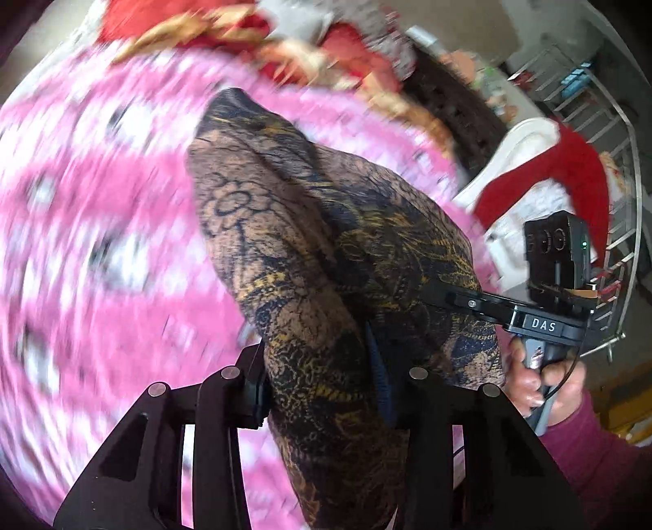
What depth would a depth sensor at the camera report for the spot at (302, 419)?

about 7.8 centimetres

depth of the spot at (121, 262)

about 13.9 centimetres

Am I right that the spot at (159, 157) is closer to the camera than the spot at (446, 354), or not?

no

